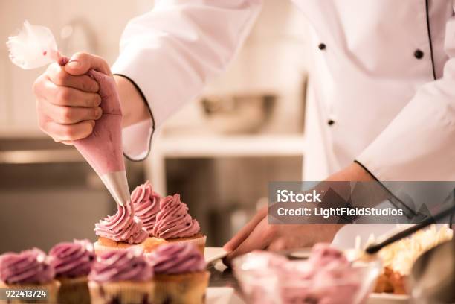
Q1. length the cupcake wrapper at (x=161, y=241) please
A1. About 0.072 meters

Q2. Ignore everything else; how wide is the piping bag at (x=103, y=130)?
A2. About 0.071 meters

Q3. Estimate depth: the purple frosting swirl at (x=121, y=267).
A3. About 0.928 meters

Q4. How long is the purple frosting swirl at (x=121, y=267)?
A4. About 0.052 meters

